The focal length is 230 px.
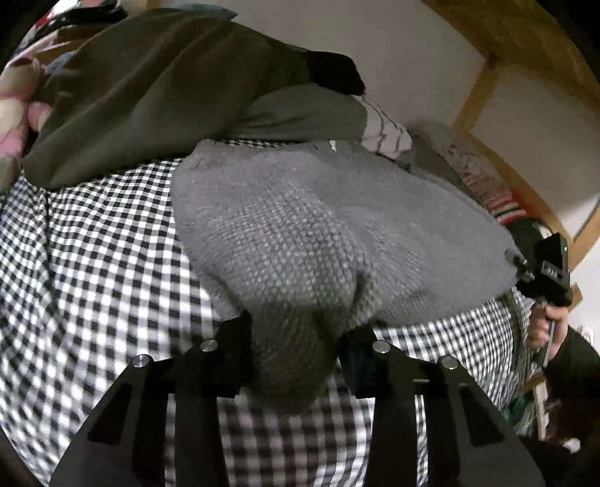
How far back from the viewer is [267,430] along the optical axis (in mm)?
102

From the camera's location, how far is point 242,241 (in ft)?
0.399

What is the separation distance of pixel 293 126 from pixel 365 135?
0.172m

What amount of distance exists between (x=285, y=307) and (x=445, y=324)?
0.634 feet

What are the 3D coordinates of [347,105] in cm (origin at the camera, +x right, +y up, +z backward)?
(10.9, 30.6, -41.0)

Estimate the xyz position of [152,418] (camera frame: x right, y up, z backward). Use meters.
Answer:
(-0.045, -0.052, -0.047)

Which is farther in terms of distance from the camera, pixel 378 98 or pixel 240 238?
pixel 378 98

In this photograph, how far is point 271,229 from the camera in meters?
0.122

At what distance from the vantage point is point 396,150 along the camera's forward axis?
481 millimetres

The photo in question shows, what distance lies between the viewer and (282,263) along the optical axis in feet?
0.357

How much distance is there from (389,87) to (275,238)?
126.0cm

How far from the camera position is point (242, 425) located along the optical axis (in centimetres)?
10.1

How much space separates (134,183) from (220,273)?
17.9 centimetres

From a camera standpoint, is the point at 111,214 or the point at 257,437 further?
the point at 111,214

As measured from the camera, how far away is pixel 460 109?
3.265 feet

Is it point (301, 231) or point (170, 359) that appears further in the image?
point (301, 231)

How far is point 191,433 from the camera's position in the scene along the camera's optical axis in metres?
0.041

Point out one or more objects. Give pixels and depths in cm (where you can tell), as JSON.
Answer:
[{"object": "black-and-white checked bed", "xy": [94, 262]}, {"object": "grey knit sweater", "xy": [300, 240], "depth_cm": 11.5}]
